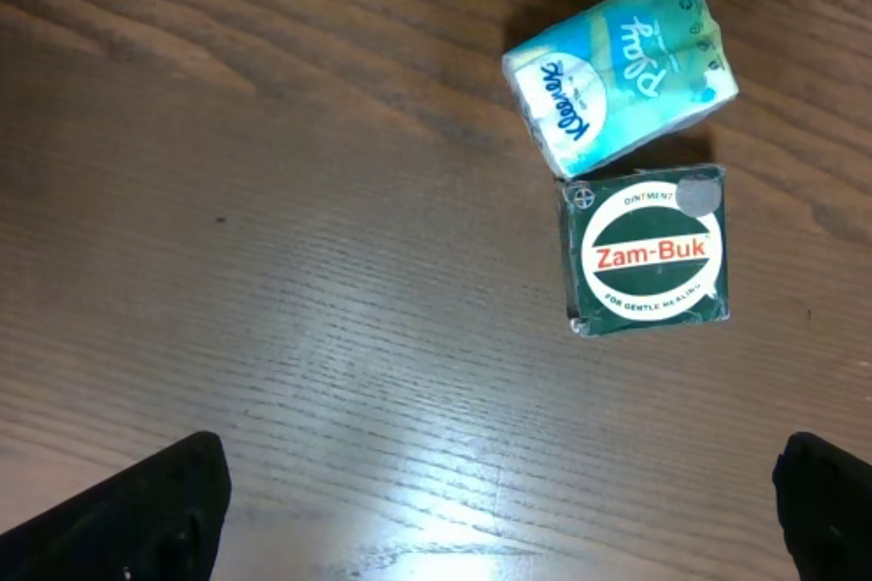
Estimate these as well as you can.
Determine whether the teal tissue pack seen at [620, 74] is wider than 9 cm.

no

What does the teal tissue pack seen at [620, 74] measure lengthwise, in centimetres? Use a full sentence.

The longest side of the teal tissue pack seen at [620, 74] is approximately 8 cm.

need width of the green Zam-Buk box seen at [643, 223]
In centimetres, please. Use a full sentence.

The physical width of the green Zam-Buk box seen at [643, 223] comes out to 6 cm.

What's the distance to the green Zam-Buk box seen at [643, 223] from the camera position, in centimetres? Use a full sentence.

Measured from the camera, the green Zam-Buk box seen at [643, 223] is 22 cm away.

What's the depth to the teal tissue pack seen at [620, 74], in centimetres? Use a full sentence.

The range from the camera to the teal tissue pack seen at [620, 74] is 20 cm.

